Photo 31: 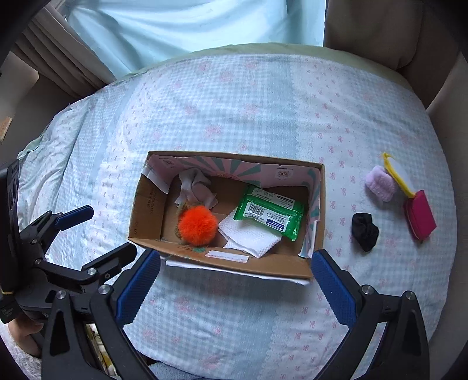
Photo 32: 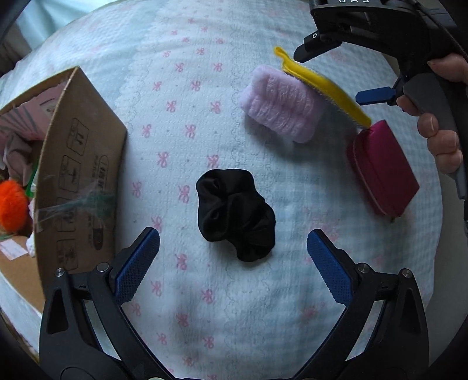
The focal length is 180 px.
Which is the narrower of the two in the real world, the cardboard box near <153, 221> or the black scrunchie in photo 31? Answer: The black scrunchie.
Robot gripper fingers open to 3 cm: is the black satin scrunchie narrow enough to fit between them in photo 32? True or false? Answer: False.
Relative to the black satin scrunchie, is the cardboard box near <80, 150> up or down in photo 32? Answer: Up.
